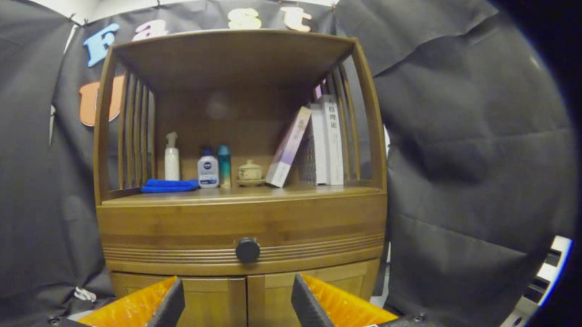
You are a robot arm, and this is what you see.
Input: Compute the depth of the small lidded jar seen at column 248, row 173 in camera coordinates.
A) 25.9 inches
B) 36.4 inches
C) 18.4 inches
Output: A
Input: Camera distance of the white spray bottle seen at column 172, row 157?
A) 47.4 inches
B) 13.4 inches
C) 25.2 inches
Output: C
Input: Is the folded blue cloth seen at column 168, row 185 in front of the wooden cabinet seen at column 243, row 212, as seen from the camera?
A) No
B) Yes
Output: A
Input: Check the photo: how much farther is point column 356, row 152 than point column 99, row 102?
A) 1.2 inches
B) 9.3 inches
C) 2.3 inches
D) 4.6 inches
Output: B
